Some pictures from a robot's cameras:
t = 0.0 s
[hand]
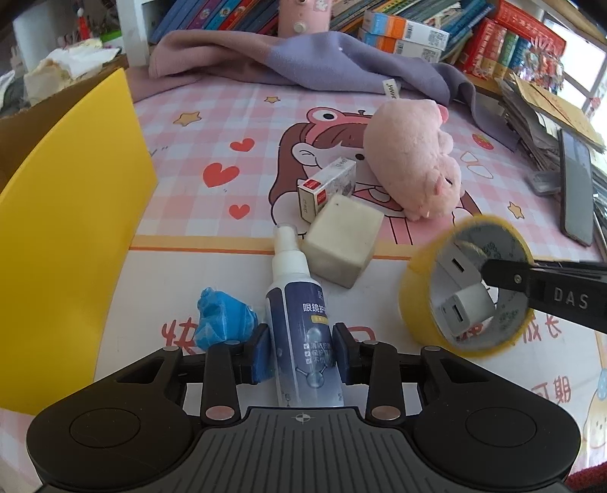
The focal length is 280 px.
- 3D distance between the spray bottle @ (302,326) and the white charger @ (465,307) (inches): 3.4
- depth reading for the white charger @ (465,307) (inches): 5.2
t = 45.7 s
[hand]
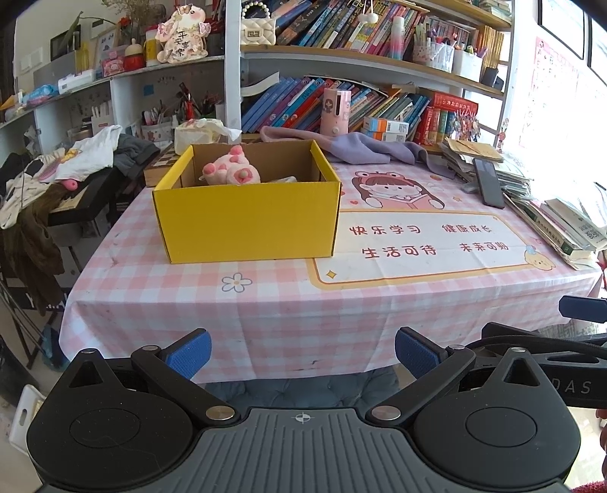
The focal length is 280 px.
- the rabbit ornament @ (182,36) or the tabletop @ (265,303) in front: tabletop
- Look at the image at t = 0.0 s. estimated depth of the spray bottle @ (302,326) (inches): 5.2
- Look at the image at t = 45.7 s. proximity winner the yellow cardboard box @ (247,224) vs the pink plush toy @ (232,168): yellow cardboard box
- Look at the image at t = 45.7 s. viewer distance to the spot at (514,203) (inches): 24.3
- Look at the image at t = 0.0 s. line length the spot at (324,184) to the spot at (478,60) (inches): 21.0
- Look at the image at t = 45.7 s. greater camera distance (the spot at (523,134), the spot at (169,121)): spot at (523,134)
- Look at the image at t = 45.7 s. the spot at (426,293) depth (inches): 14.3
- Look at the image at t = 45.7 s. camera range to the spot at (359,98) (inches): 31.0
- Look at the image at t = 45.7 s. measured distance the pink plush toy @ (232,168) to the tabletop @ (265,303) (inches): 9.3
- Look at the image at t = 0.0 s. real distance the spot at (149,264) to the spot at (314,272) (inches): 4.8
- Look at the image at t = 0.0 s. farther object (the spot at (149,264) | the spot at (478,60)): spot at (478,60)
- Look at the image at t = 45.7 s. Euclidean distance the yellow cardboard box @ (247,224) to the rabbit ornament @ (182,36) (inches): 25.3
